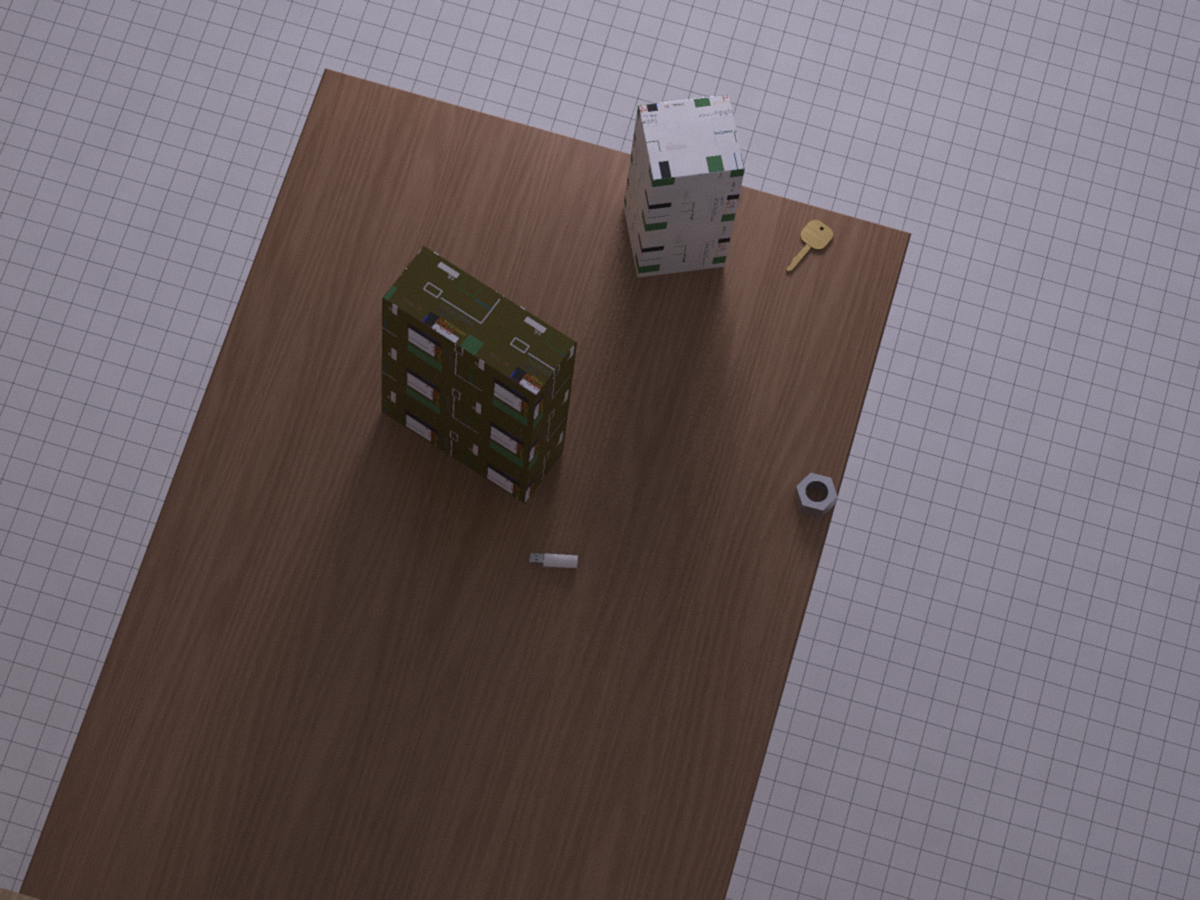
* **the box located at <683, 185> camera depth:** 290 centimeters
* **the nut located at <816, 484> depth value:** 297 centimeters
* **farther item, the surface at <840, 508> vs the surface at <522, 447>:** the surface at <840, 508>
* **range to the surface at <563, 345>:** 277 centimeters
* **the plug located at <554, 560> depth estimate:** 292 centimeters
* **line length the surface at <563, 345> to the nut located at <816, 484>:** 32 centimeters
